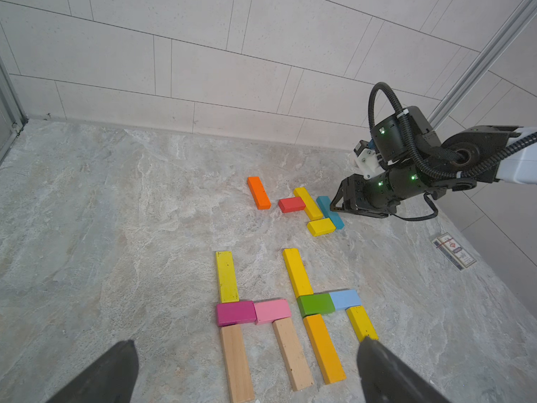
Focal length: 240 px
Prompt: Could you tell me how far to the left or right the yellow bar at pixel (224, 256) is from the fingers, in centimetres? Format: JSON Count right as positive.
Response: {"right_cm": -4.3}

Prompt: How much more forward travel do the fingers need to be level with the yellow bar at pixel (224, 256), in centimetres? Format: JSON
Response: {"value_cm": 27.9}

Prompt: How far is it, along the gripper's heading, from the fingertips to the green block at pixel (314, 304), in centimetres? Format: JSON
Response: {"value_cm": 23.4}

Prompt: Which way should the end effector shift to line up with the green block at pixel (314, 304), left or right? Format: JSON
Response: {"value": "right"}

